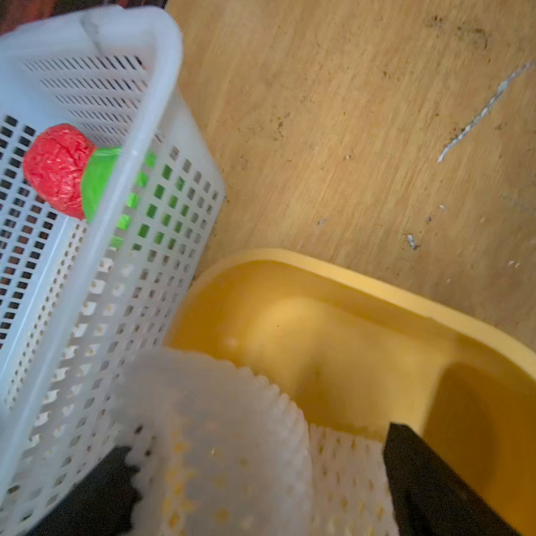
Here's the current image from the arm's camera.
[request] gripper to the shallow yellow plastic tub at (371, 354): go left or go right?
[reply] right
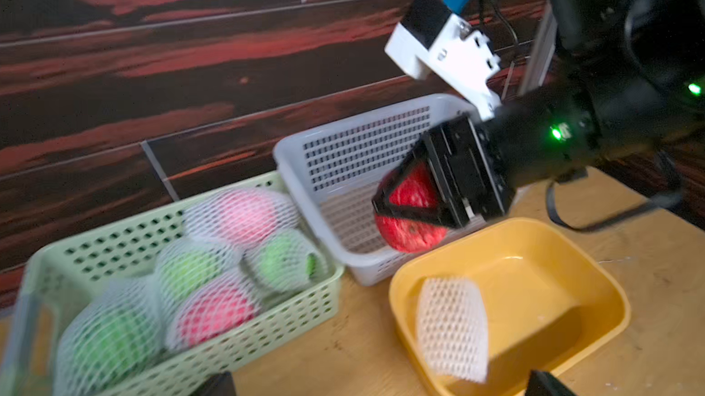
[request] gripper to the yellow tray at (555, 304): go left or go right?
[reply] right
